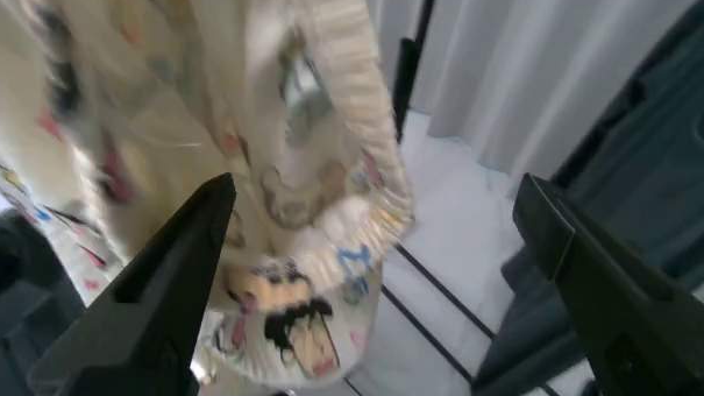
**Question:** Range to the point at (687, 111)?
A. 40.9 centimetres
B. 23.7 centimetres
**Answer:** A

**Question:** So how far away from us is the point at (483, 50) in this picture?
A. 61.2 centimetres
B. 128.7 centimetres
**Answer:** B

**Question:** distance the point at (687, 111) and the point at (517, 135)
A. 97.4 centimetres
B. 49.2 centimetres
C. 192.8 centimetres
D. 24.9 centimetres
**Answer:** A

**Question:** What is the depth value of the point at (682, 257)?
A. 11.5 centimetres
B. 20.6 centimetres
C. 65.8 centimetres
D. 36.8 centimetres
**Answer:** D

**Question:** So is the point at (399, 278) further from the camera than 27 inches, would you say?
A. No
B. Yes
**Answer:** B

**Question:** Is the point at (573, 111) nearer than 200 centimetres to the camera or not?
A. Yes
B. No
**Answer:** A

